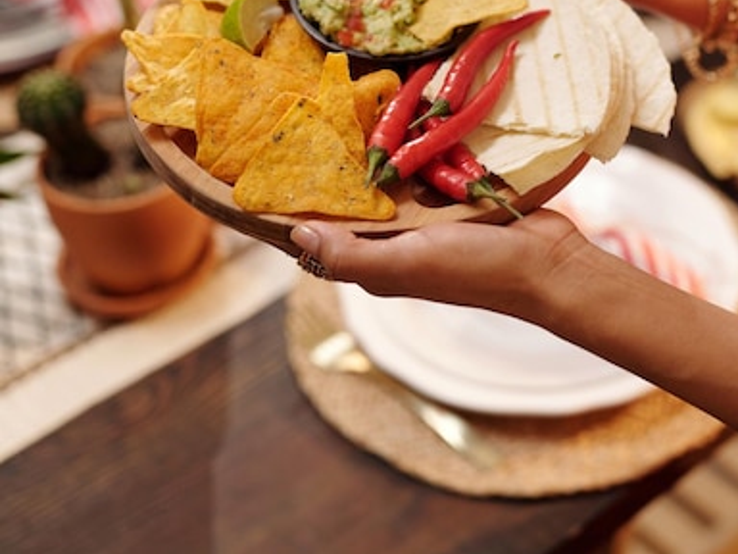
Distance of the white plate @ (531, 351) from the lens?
1.144 meters
